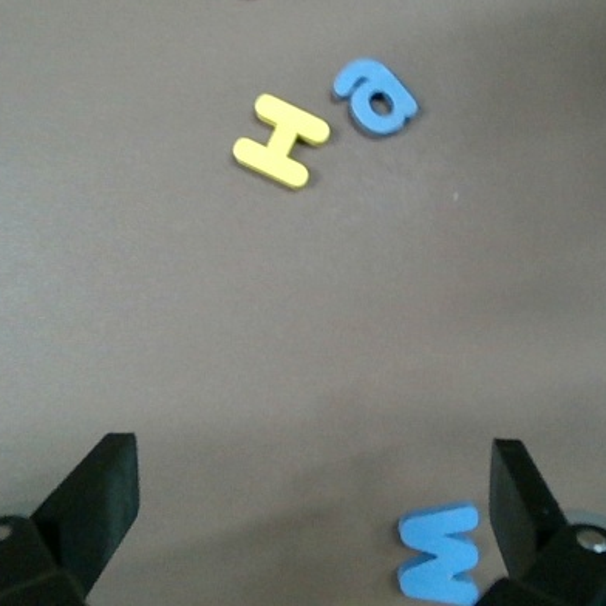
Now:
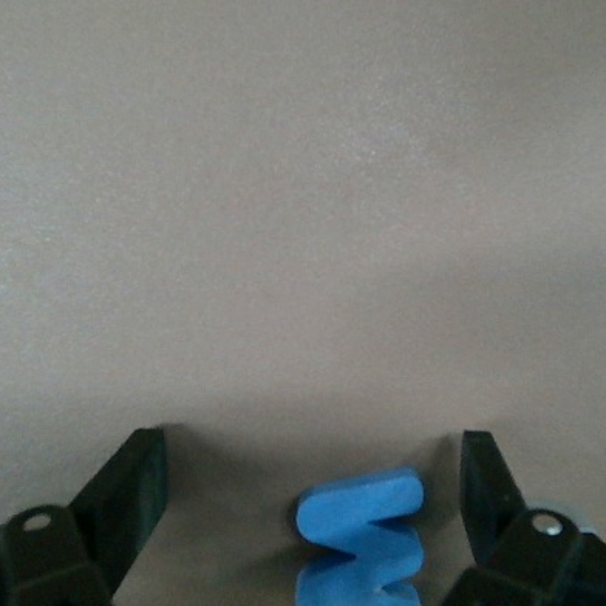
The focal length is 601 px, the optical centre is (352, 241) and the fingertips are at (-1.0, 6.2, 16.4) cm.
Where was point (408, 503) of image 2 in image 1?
[468, 523]
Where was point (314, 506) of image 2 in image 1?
[410, 525]
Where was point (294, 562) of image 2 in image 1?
[396, 560]
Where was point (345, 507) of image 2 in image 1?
[430, 526]
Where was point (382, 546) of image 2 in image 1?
[453, 550]
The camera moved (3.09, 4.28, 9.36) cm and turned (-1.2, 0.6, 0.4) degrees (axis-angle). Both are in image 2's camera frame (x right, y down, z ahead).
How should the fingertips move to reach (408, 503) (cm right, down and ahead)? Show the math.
In image 1: (468, 523)
Lens distortion: small
With the camera's turn undone = (468, 523) rotated by (1.2, -0.6, -0.4) degrees = (462, 506)
Parallax in x = 462 − 408 = 54 px
Pixels from centre = 462 − 352 = 110 px
Depth = (focal length × move right − pixels from centre × move ahead) / parallax = (601 × 3.09 − 110 × 9.36) / 54 = (1857.09 − 1029.6) / 54 = 827.49 / 54 = 15.3 cm
Right of the camera = (x − centre x) × depth / focal length = (408 − 352) × 15.3 / 601 = 1.4 cm
Down from the camera = (y − centre y) × depth / focal length = (503 − 241) × 15.3 / 601 = 6.7 cm
Offset = (right, down, depth) − fingertips = (1.4, 6.7, 15.3) − (-1.0, 6.2, 16.4) = (2.4, 0.5, -1.1) cm
Between the fingers? maybe
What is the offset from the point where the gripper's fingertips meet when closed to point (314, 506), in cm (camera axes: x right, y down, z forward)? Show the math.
In image 1: (410, 525)
Lens distortion: small
With the camera's turn undone = (410, 525) rotated by (1.2, -0.6, -0.4) degrees = (405, 509)
Parallax in x = 405 − 314 = 91 px
Pixels from centre = 405 − 352 = 53 px
Depth = (focal length × move right − pixels from centre × move ahead) / parallax = (601 × 3.09 − 53 × 9.36) / 91 = (1857.09 − 496.08) / 91 = 1361.01 / 91 = 15.0 cm
Right of the camera = (x − centre x) × depth / focal length = (314 − 352) × 15.0 / 601 = -0.9 cm
Down from the camera = (y − centre y) × depth / focal length = (506 − 241) × 15.0 / 601 = 6.6 cm
Offset = (right, down, depth) − fingertips = (-0.9, 6.6, 15.0) − (-1.0, 6.2, 16.4) = (0.1, 0.4, -1.4) cm
Between the fingers? yes
